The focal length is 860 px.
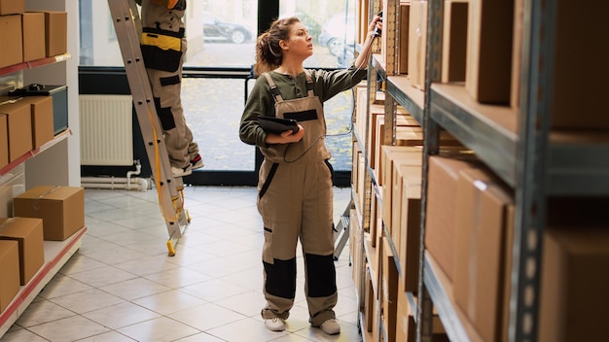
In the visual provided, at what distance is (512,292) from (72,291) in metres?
4.14

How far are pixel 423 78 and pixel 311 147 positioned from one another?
177 centimetres

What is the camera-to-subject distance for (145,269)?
5383 millimetres

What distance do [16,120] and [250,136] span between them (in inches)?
50.0

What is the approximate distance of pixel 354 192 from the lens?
16.9 ft

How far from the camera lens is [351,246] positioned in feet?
17.4

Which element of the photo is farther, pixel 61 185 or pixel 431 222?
pixel 61 185

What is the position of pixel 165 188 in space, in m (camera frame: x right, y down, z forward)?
(-0.93, 0.11, 5.79)

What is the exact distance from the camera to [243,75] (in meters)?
7.56

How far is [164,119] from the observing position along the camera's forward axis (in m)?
5.80

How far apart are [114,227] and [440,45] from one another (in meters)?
4.71

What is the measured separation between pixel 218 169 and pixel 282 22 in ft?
11.9

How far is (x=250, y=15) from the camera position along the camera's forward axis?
7.52 metres

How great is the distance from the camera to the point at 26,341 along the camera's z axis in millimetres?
4180

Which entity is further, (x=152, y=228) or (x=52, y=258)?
(x=152, y=228)

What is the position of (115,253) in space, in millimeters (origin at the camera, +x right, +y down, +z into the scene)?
(-1253, 545, 5715)

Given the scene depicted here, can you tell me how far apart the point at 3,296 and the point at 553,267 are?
334 centimetres

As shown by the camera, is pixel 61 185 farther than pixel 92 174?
No

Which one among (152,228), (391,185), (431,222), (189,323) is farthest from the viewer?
(152,228)

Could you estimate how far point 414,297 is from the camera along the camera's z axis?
231 centimetres

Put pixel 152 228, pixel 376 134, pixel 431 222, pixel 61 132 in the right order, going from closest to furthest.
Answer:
1. pixel 431 222
2. pixel 376 134
3. pixel 61 132
4. pixel 152 228

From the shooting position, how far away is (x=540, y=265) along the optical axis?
44.7 inches

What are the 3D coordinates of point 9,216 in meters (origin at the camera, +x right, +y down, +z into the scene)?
(-1.77, 0.27, 5.18)
